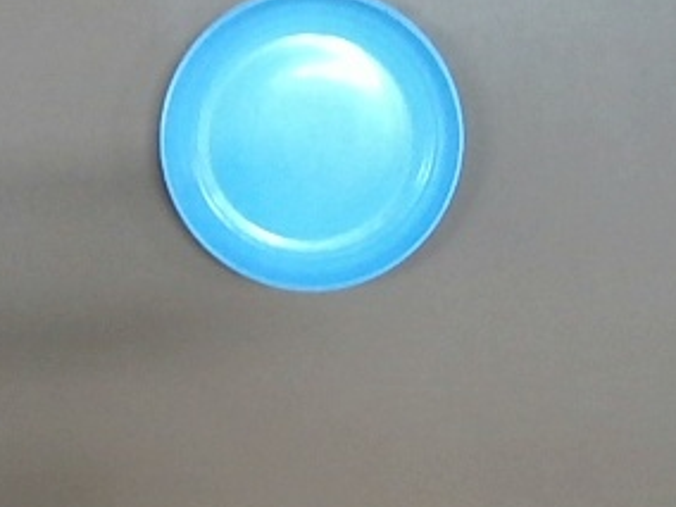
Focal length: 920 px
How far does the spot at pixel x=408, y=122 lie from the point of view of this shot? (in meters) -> Somewhere near 0.604 m.
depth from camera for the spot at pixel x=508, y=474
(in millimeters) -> It's about 674 mm away.
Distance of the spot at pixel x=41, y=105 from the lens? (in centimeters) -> Depth: 60.1 cm.
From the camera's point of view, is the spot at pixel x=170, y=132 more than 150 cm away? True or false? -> false
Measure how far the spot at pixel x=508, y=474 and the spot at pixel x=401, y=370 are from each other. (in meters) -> About 0.113 m apart.
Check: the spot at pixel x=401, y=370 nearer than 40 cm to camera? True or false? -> false
